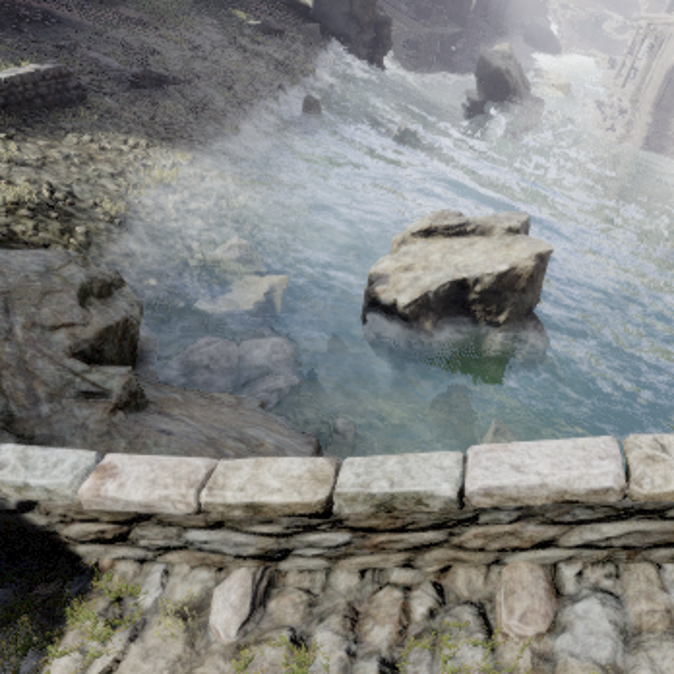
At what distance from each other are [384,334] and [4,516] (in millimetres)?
7419

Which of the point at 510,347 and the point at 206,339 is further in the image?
the point at 510,347

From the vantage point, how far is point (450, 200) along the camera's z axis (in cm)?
1995

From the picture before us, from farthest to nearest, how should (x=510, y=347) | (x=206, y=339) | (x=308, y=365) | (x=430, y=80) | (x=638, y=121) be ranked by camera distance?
(x=638, y=121)
(x=430, y=80)
(x=510, y=347)
(x=308, y=365)
(x=206, y=339)

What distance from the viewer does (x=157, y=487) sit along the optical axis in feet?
11.1

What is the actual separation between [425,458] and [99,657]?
2013 mm

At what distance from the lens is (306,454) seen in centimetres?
580

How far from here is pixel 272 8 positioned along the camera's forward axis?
35.1 meters

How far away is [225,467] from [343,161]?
662 inches

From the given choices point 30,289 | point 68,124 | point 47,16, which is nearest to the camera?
point 30,289

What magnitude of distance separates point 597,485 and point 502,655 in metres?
0.92

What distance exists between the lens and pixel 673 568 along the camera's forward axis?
279 cm

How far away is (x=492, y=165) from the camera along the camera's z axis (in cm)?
2592

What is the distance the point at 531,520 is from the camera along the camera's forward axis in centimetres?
286

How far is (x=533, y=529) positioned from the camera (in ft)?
9.49

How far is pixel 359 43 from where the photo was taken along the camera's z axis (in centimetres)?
3715

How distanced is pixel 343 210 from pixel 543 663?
14.3 metres

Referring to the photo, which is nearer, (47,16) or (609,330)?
(609,330)

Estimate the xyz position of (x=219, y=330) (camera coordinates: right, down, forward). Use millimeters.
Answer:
(-1779, -20, 10191)

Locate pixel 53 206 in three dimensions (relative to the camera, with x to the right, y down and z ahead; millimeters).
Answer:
(-4079, -1794, 10139)

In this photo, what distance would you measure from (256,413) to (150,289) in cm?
411

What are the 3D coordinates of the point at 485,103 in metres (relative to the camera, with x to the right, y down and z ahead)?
(8.15, -12.16, 34.83)

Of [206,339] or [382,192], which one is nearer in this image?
[206,339]
